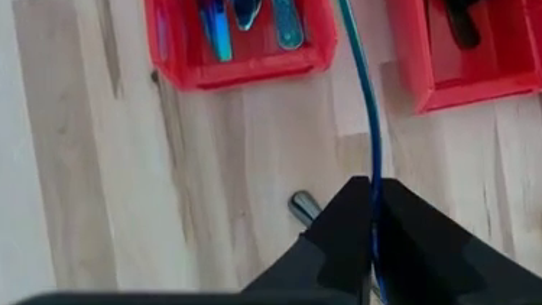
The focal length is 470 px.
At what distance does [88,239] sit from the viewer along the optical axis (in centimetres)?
37.3

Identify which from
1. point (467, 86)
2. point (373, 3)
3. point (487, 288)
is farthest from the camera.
point (373, 3)

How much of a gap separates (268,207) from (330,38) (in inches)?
5.77

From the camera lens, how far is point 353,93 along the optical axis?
0.358 meters

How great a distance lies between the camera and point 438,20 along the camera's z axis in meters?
0.349

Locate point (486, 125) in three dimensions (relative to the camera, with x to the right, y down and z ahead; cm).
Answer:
(17.1, -2.1, 35.6)

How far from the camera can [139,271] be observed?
1.227 ft

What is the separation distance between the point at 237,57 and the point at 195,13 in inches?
1.72

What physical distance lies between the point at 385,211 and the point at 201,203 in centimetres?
29.1

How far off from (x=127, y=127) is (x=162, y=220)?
74 millimetres

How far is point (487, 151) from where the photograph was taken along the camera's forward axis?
35.7 centimetres

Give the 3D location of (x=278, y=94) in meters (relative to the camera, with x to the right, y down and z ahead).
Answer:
(0.006, -0.045, 0.361)

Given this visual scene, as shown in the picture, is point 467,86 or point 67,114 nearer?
point 467,86

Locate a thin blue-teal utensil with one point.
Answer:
(367, 96)

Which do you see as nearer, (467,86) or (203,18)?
(467,86)

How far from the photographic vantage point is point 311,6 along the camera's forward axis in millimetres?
310

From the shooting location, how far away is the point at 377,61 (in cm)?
35.5

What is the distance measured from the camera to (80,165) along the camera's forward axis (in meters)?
0.370
